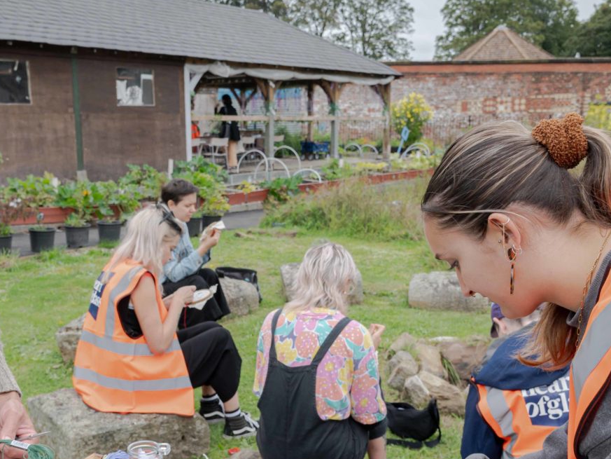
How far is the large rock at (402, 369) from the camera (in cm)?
499.2
